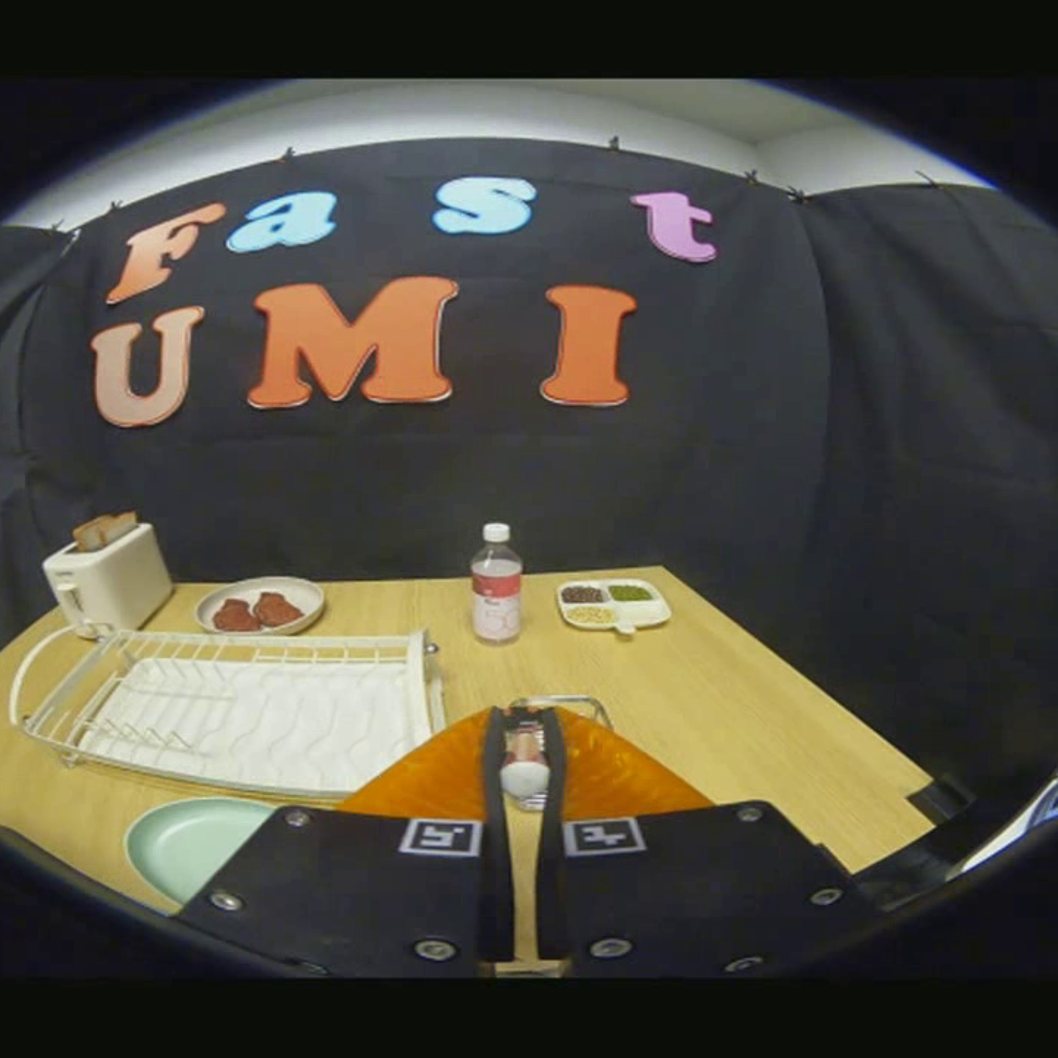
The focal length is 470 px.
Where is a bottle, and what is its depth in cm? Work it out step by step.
Position in the image: (492, 567)
Endpoints: (497, 523), (497, 642)
Size in pixels = 642 − 523 = 119 px
Physical size ≈ 15.5 cm
Distance = focal length × physical size / size in pixels = 470 × 15.5 / 119 = 61.2 cm
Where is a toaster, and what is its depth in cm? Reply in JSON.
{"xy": [108, 582], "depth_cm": 48.1}
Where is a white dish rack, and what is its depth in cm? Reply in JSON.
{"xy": [265, 714], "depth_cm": 42.9}
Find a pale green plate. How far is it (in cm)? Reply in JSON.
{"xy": [185, 835], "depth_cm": 24.2}
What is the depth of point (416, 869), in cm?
6.2
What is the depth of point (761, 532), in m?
0.821
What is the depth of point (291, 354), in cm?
63.9
